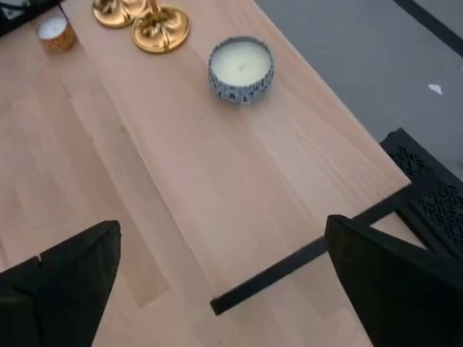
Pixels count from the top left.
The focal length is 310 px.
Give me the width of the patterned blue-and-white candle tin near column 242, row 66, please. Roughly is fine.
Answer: Roughly 0.06m.
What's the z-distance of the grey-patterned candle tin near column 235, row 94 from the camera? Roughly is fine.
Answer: I'd estimate 0.28m.
